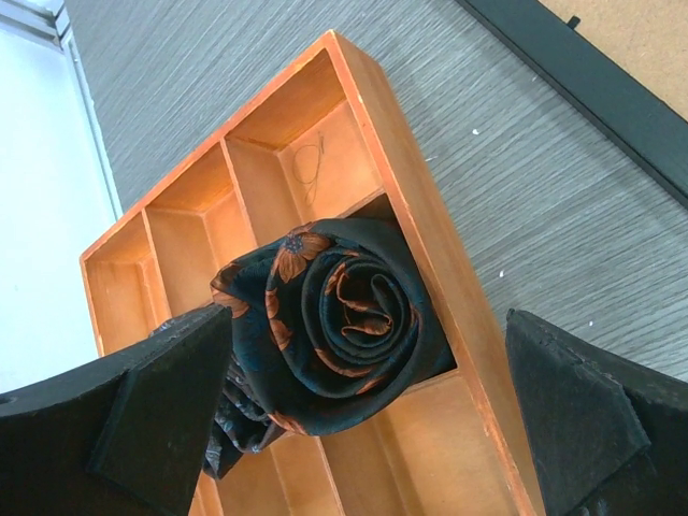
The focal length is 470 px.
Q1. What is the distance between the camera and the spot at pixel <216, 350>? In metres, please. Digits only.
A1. 0.136

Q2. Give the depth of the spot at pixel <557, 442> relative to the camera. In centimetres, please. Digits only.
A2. 10.5

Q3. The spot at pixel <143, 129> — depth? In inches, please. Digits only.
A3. 16.0

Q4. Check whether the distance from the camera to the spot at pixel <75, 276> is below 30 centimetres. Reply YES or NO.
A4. NO.

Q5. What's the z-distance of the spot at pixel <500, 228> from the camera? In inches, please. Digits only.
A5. 8.7

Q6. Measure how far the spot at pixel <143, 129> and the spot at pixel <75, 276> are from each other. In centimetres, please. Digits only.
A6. 15.0

